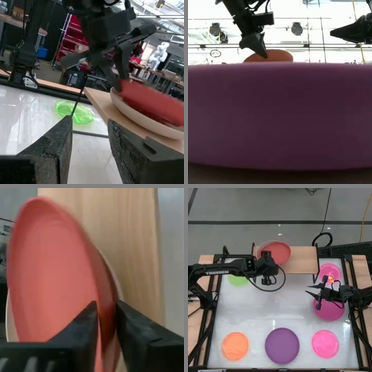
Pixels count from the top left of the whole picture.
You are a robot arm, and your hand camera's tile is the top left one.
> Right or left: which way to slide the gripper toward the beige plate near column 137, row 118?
Right
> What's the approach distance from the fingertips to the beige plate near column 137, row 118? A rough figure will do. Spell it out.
Sixteen centimetres
